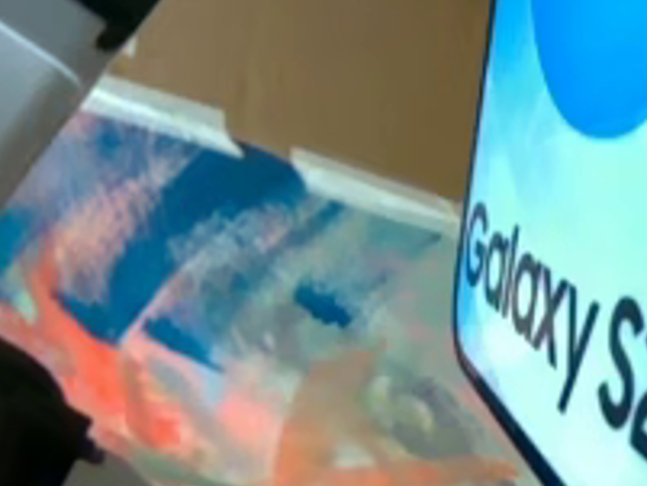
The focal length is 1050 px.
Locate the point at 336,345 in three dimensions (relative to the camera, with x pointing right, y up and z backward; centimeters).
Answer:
(1.6, -10.4, -107.3)

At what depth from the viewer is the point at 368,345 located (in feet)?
3.492

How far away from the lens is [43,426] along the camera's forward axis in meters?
0.410

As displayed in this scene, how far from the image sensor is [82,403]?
1.189 meters

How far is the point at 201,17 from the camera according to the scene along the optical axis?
0.943 metres

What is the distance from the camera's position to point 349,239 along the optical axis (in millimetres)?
1010

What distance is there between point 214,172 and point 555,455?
3.090 feet

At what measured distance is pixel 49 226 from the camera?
1.082 m

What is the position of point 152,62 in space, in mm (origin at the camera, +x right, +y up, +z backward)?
(-134, 148, -957)

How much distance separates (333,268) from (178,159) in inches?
6.59

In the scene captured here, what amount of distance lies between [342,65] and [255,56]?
0.240 feet

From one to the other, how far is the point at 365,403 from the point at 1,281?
1.221 feet

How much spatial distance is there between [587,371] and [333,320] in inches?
39.03

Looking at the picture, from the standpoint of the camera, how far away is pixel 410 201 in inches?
37.40

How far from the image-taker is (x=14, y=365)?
0.417 meters

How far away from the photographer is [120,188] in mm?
1042

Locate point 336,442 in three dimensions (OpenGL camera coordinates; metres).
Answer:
(0.016, -0.215, -1.138)

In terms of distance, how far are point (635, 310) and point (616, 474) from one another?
1.0 centimetres
